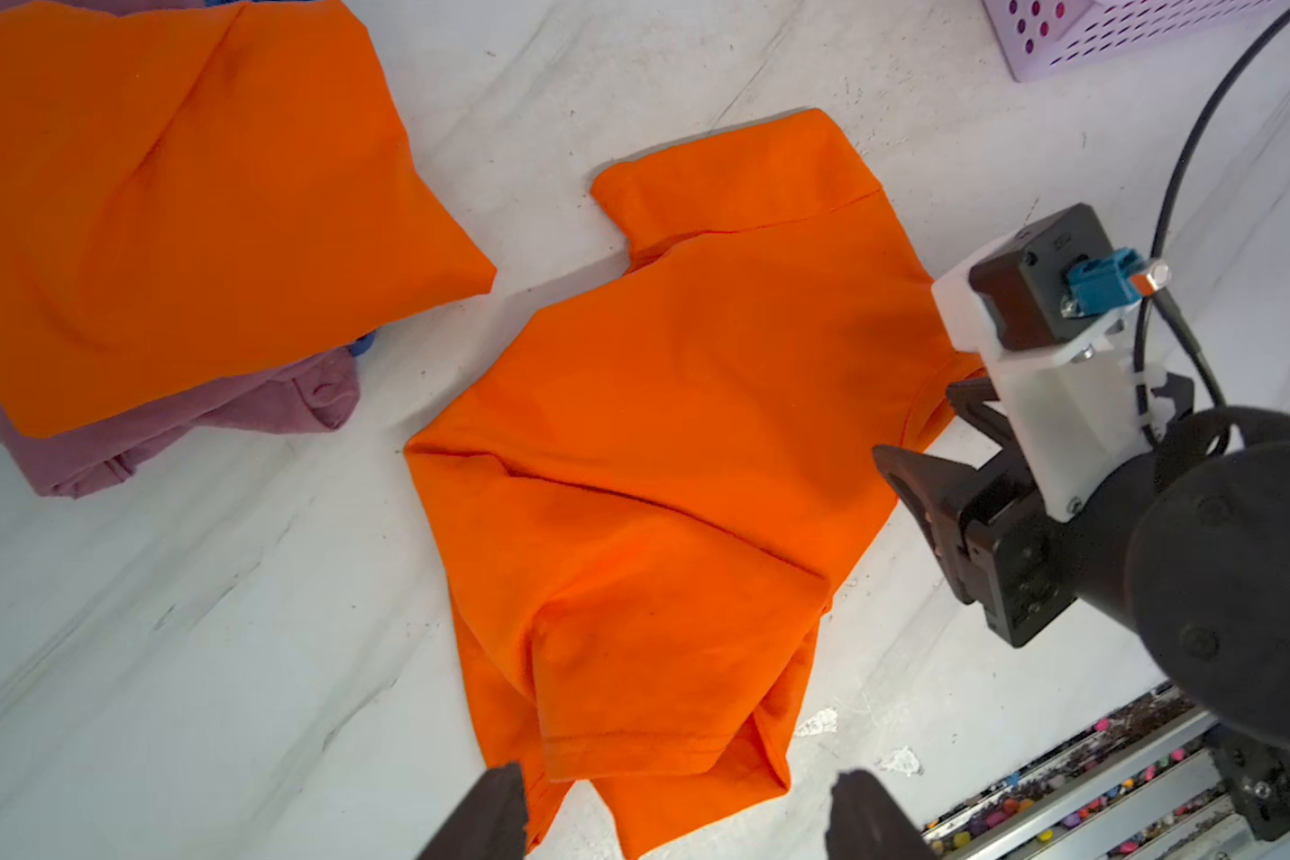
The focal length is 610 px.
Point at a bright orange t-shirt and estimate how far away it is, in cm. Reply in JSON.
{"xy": [161, 203], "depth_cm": 27.2}
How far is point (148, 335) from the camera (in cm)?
27.2
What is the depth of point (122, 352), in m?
0.27
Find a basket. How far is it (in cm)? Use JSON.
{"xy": [1063, 22], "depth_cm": 39.7}
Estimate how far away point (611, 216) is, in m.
0.39
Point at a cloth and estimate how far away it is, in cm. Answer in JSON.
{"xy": [654, 492], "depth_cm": 34.8}
